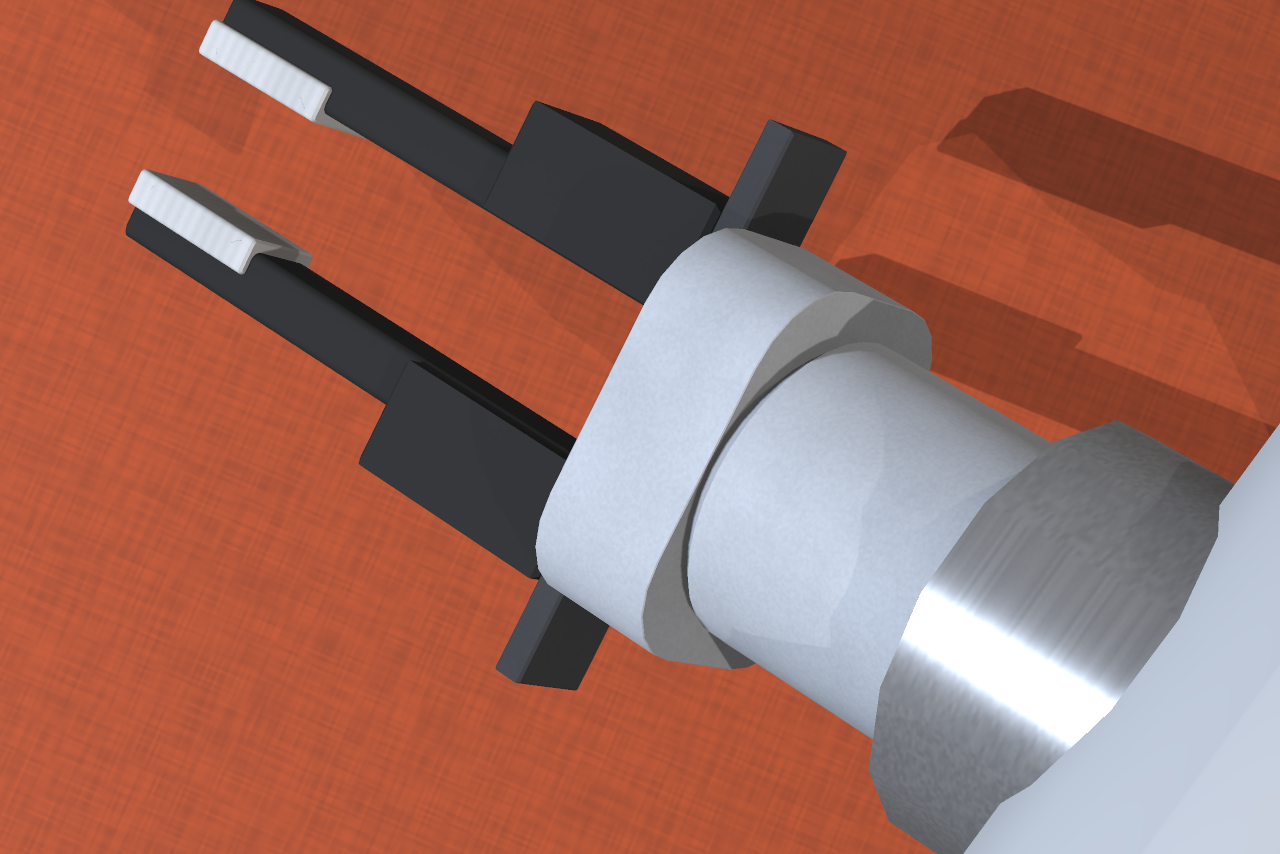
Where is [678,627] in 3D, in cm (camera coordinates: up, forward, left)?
(-3.4, 66.9, -0.7)

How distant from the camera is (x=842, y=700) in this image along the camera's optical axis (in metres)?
0.644

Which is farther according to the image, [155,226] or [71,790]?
[71,790]

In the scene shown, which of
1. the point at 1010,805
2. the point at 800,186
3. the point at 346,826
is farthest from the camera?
the point at 346,826

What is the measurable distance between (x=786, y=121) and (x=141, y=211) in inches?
7.66

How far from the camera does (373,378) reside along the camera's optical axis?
2.347ft

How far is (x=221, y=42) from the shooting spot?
2.437 feet

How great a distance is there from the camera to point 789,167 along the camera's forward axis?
676 millimetres

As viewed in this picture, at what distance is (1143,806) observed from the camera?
0.576 meters

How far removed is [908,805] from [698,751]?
246mm

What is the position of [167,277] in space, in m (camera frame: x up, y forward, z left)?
(0.034, 0.887, 0.106)

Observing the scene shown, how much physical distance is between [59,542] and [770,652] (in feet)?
0.891

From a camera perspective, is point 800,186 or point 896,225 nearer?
point 800,186

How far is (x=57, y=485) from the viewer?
0.879m

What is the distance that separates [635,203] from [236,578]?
0.222 meters

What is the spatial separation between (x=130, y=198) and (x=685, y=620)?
0.500 ft

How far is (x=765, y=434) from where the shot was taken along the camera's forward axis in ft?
2.121

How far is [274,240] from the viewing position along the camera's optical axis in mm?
742

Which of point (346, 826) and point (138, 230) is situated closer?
point (138, 230)

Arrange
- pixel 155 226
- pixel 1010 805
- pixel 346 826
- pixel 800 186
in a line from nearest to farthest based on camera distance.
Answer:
1. pixel 1010 805
2. pixel 800 186
3. pixel 155 226
4. pixel 346 826

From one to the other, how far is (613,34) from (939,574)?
1.011 feet

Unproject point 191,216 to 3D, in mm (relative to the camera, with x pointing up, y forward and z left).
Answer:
(40, 741, 84)

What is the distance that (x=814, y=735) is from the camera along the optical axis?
2.865 ft
